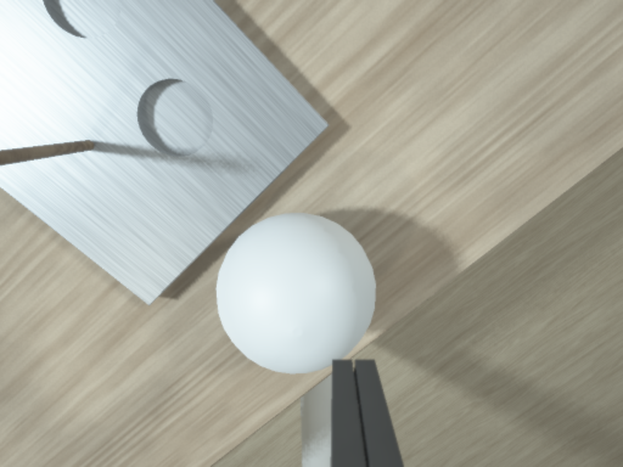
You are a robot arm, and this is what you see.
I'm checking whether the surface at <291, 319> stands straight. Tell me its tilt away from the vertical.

about 81°

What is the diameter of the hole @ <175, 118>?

about 0.03 metres

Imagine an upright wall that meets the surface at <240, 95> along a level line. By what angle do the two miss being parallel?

about 90°

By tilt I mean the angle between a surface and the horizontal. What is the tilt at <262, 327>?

about 23°

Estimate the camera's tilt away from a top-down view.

about 17°

